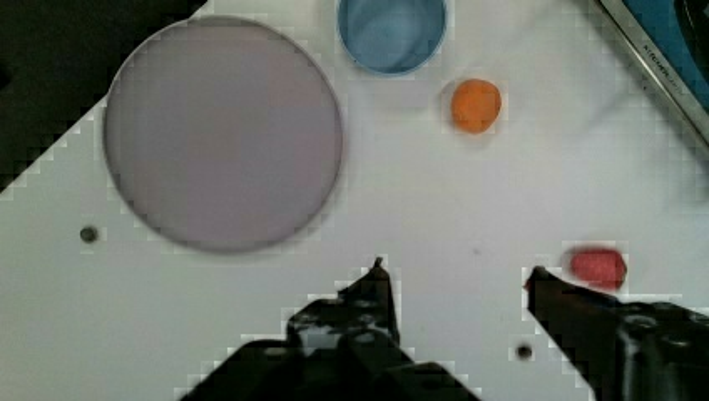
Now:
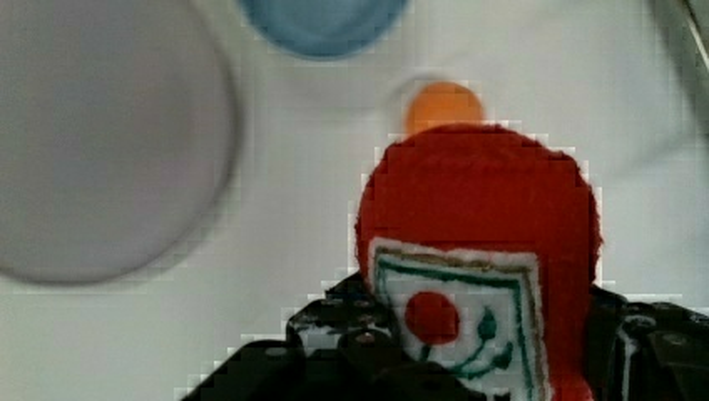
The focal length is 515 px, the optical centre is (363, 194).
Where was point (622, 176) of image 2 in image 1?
[449, 180]
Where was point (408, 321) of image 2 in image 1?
moved
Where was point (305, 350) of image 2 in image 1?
on the gripper
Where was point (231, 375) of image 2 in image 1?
on the gripper
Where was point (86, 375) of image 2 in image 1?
[145, 351]
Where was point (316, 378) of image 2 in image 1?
on the gripper
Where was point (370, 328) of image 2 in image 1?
on the gripper
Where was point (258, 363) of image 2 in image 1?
on the gripper
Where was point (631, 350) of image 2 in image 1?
on the gripper
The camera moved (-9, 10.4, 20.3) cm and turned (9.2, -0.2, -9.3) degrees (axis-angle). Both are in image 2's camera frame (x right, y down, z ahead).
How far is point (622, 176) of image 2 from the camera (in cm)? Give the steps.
In image 1: (449, 180)
Lens distortion: small
Corrected for the turn = (449, 180) rotated by (-9.2, 0.2, 9.3) degrees = (446, 277)
Disparity in x = 446 - 622 = -176 px
Pixels from centre = 446 - 363 = 83 px
Depth = (focal length * move right - pixels from centre * move ahead) / disparity = (515 * (-9) - 83 * 20.3) / (-176) = (-4635 - 1684.9) / (-176) = -6319.9 / (-176) = 35.9 cm
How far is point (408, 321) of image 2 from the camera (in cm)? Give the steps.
In image 1: it moved, so can't triangulate
Depth ~ 13.2 cm
